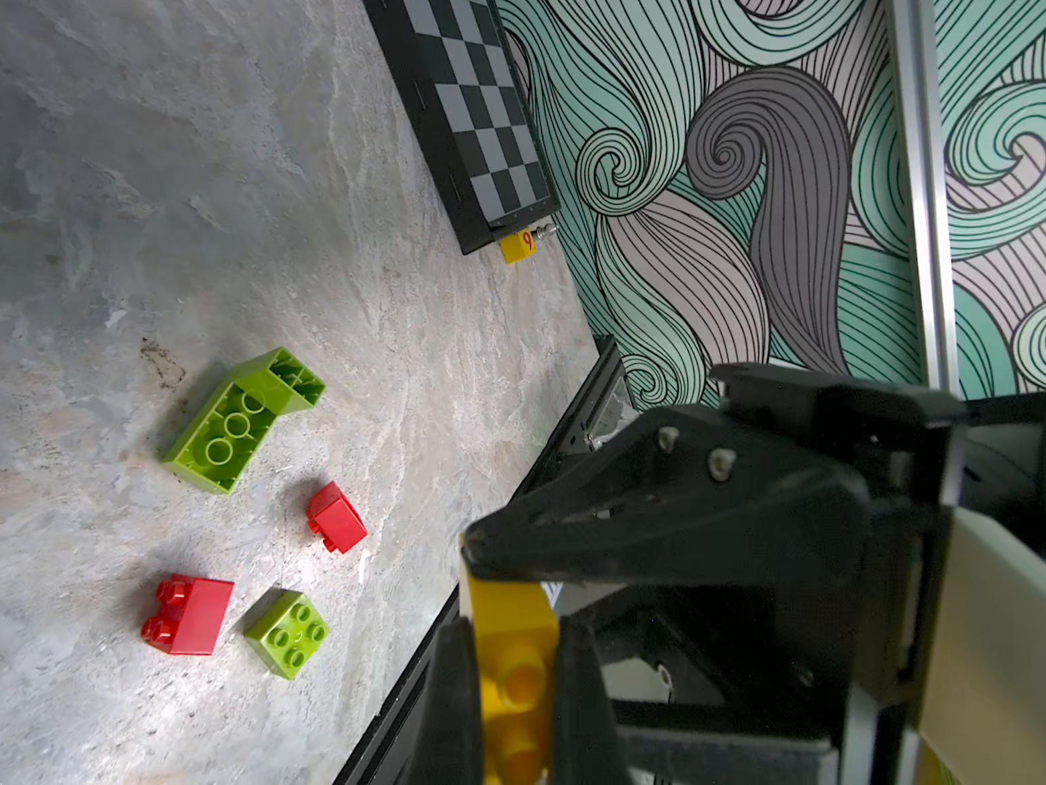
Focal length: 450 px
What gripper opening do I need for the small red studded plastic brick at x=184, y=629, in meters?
Around 0.030 meters, I'd say.
